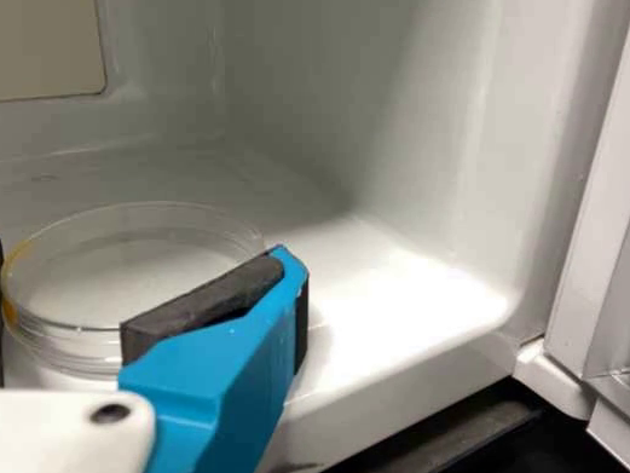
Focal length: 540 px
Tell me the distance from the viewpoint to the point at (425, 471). ~8.0 in.
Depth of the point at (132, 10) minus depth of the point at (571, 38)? ~7.6 in.
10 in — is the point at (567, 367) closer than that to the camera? Yes.
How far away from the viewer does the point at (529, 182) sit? ~7.5 in.
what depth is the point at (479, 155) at ~8.1 in.
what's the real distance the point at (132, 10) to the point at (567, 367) ~13.0 in.
